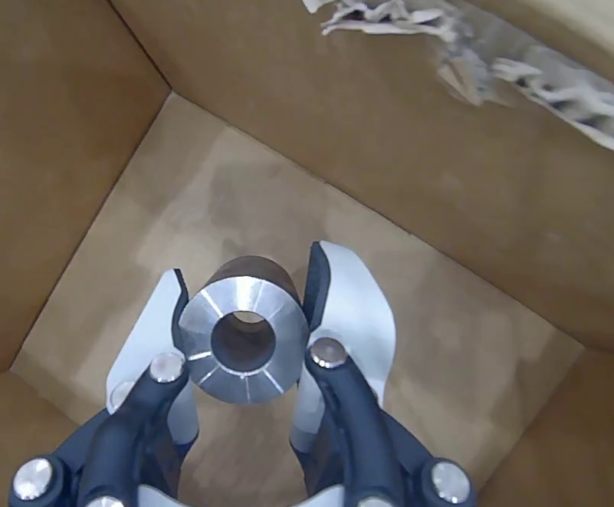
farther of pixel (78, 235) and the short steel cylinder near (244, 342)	Pixel (78, 235)
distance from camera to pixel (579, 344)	0.215 metres
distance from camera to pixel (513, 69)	0.071 metres
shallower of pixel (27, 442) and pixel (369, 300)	Pixel (369, 300)
